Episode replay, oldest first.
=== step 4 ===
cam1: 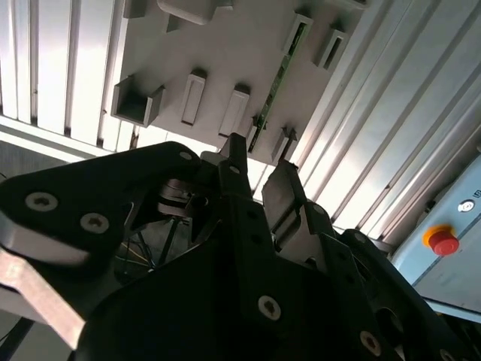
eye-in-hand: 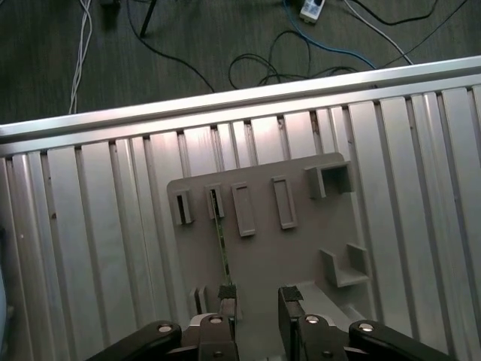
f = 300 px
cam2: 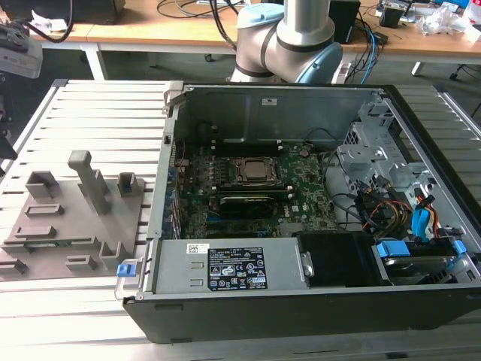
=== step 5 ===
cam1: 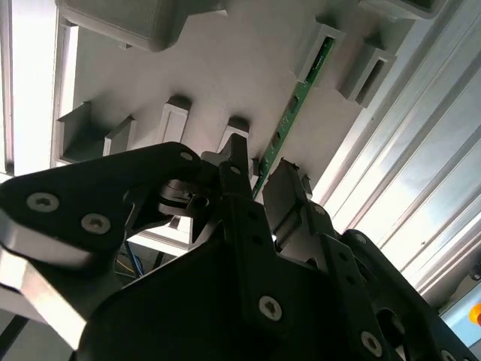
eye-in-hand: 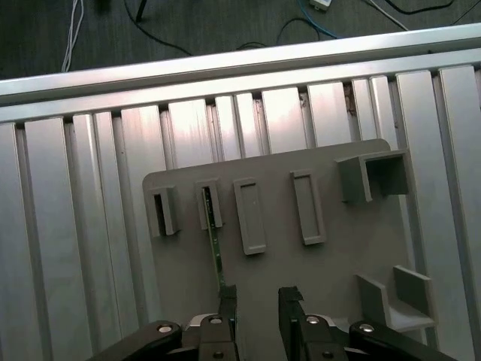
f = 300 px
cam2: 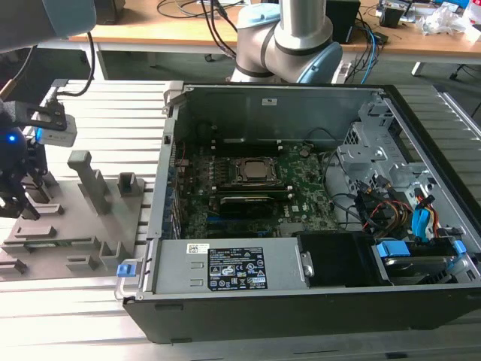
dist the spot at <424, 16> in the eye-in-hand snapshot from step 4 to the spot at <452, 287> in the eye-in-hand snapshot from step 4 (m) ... 1.35
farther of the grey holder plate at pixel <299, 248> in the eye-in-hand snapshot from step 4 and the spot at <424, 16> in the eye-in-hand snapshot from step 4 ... spot at <424, 16> in the eye-in-hand snapshot from step 4
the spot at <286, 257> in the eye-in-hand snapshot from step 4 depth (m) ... 0.34
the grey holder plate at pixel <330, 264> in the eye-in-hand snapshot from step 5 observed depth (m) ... 0.24
